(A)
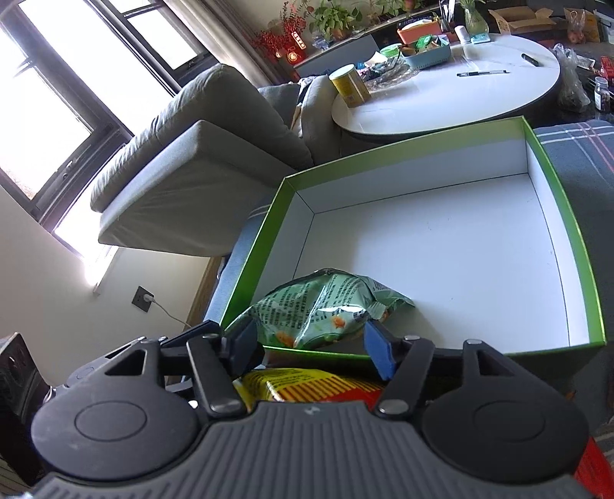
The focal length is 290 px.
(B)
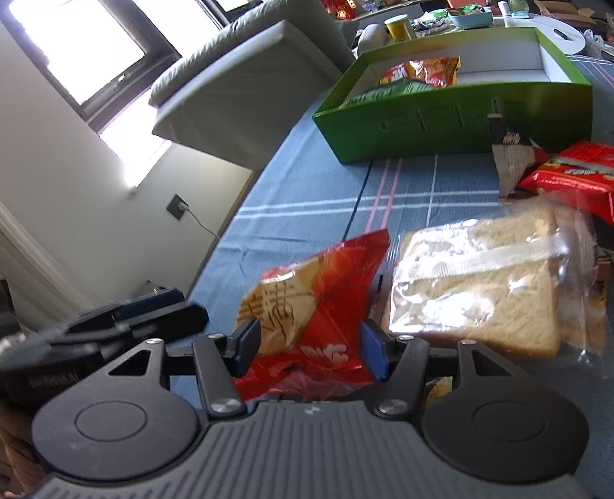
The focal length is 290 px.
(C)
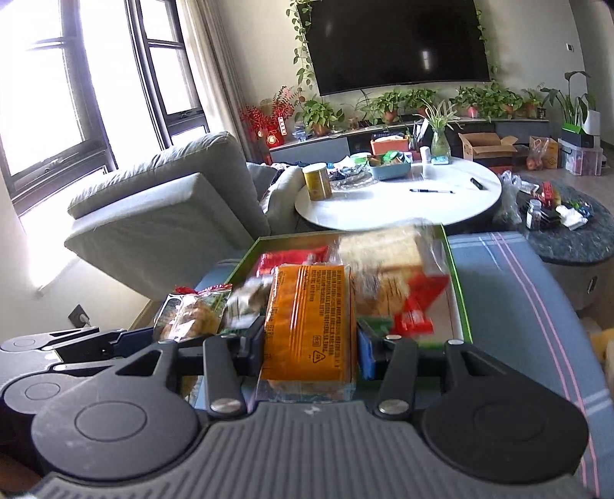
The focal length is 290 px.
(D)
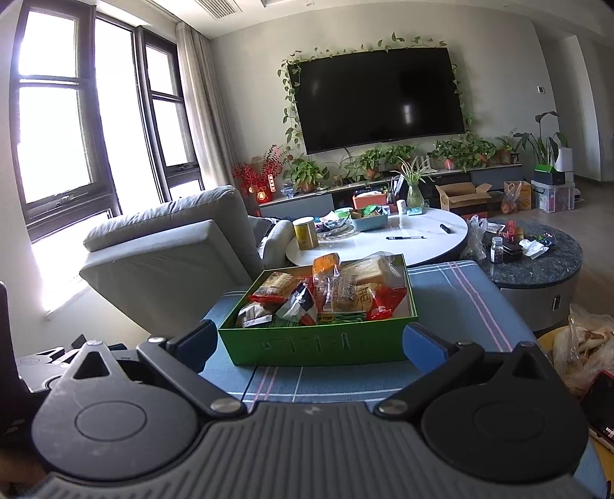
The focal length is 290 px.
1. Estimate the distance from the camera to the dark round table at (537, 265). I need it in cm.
Approximately 72 centimetres.
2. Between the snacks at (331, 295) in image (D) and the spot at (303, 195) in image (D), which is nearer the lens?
The snacks at (331, 295) in image (D).
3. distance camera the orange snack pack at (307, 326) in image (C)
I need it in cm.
Approximately 12 centimetres.
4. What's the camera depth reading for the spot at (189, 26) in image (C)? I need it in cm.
Approximately 152 centimetres.
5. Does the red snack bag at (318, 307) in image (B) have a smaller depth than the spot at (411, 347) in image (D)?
No.
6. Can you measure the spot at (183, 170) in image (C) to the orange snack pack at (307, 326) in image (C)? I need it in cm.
Approximately 56 centimetres.
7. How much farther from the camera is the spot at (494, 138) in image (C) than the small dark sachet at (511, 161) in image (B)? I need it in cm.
164 centimetres.
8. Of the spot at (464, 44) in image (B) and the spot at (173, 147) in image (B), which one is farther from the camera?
The spot at (173, 147) in image (B).
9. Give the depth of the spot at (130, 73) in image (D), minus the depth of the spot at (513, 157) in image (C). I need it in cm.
-30 centimetres.
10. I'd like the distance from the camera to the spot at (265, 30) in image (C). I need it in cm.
Approximately 184 centimetres.
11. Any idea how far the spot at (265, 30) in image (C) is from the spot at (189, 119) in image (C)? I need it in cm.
Approximately 103 centimetres.
